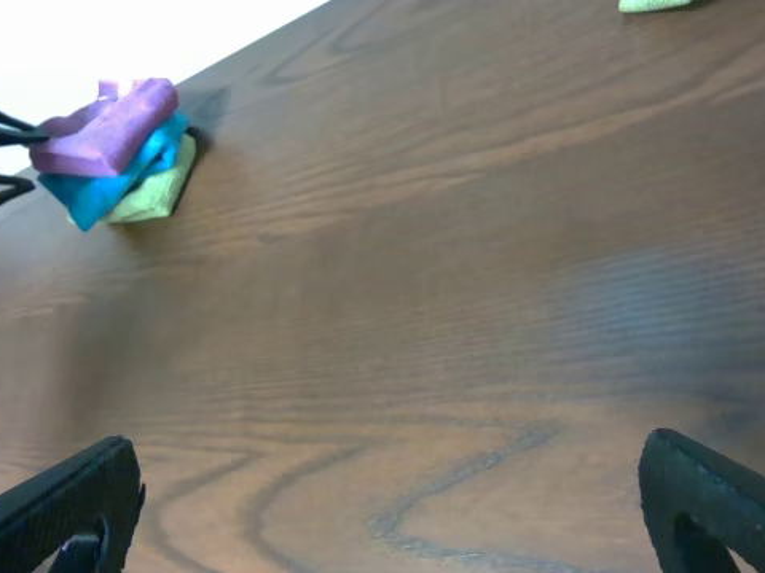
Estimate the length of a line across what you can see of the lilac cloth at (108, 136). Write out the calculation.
True size ≈ 15.4 cm
Endpoints: (35, 167), (176, 108)
Apparent size = sqrt((176 - 35)^2 + (167 - 108)^2) = 153 px
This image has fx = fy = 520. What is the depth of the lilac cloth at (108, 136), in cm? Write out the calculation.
Distance = focal length * true size / apparent size = 520 * 15.4 / 153 = 52.3 cm
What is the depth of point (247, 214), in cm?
48.2
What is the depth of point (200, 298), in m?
0.459
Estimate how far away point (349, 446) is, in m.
0.312
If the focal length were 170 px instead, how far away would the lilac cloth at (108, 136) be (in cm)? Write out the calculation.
Distance = focal length * true size / apparent size = 170 * 15.4 / 153 = 17.1 cm
